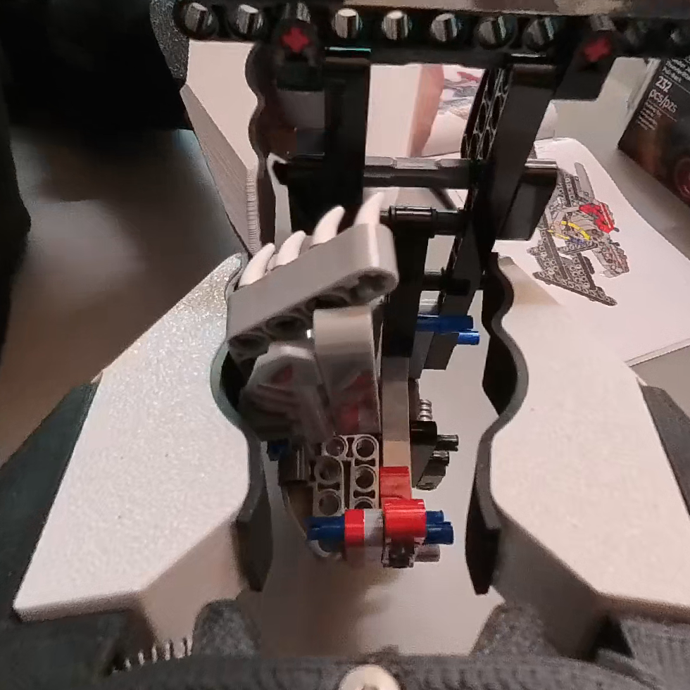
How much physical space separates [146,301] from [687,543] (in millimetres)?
263

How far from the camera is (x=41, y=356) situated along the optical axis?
0.261 meters

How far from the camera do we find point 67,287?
0.287m

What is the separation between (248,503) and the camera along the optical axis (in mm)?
74

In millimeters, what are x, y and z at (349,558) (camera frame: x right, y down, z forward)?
(1, 51, 142)

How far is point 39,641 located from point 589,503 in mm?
63

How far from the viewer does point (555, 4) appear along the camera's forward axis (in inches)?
3.37

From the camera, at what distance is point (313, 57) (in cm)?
9.0

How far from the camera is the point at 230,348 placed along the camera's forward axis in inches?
3.95

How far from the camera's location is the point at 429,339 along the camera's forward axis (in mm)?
161

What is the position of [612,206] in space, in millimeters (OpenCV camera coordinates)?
(184, -97, 375)

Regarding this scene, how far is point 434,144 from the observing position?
14.88 inches

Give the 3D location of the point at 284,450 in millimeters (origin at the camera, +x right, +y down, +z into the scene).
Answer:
(-15, 26, 148)

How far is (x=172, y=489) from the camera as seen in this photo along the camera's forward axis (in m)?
0.076
